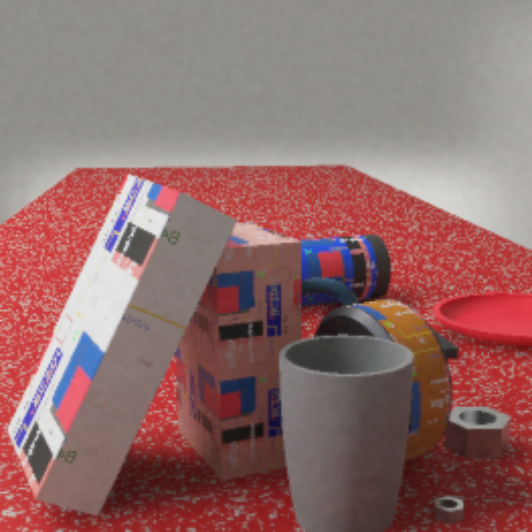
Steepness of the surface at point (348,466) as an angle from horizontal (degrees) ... 85
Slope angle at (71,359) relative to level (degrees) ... 61
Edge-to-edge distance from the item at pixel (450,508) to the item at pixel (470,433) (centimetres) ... 6.0
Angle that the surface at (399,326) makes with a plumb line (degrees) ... 60
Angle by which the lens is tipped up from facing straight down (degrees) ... 78
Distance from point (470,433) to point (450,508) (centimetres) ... 7.3
